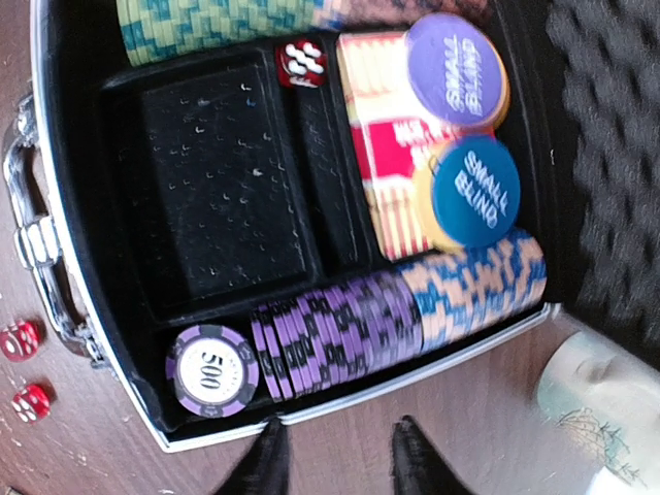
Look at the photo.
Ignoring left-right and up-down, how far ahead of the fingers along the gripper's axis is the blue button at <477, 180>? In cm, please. Approx. 7.3 centimeters
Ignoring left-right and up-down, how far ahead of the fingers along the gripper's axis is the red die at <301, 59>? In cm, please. Approx. 7.8 centimeters
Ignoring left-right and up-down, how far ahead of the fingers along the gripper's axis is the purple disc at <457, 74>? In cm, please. Approx. 7.6 centimeters
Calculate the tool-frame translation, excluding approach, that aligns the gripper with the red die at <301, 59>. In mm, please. Left: 15 millimeters, up: 104 millimeters
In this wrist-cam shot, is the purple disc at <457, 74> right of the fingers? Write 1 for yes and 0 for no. 1
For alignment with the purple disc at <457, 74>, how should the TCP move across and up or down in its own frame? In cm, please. Right: 4.7 centimeters, up: 10.0 centimeters
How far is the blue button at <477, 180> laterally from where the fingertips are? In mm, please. Right: 57 millimeters
